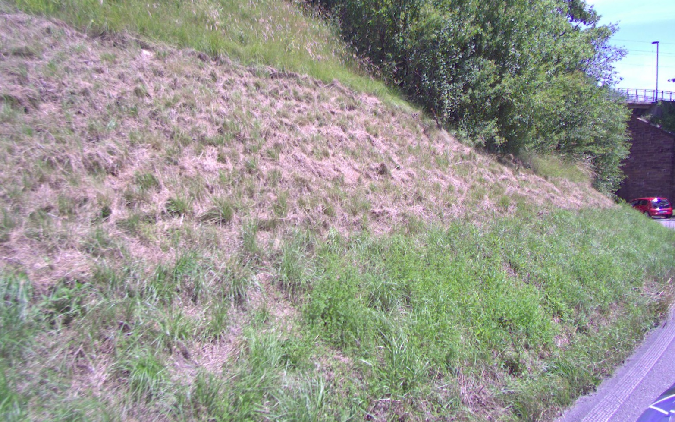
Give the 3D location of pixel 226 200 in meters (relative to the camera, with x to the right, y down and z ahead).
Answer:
(-0.94, -0.09, 3.59)

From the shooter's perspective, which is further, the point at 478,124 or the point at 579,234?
the point at 478,124

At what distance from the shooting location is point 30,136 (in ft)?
10.8

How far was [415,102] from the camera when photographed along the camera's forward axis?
30.9ft

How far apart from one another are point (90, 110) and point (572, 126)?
47.4 feet

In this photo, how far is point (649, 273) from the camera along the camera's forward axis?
671 cm

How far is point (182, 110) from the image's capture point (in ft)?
15.6

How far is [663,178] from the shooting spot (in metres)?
36.3

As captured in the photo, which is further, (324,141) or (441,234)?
(324,141)

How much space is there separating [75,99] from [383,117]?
16.9ft

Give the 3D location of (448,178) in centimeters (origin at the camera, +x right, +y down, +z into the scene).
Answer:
(168, -47, 655)

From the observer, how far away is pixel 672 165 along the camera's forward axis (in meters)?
35.7

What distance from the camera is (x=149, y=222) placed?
3167mm

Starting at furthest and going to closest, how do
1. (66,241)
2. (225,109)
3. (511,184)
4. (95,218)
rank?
(511,184) > (225,109) > (95,218) > (66,241)

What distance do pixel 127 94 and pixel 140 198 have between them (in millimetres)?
1764

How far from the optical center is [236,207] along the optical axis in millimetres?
3719

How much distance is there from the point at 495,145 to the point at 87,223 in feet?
29.7

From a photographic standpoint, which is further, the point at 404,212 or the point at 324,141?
the point at 324,141

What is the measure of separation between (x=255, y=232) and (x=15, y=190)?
5.53 ft

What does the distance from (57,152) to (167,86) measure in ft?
6.62

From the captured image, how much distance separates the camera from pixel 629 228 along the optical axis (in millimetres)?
9146

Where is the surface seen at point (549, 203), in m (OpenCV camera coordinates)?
(3.74, -0.14, 7.73)

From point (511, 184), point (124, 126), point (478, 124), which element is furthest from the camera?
point (478, 124)
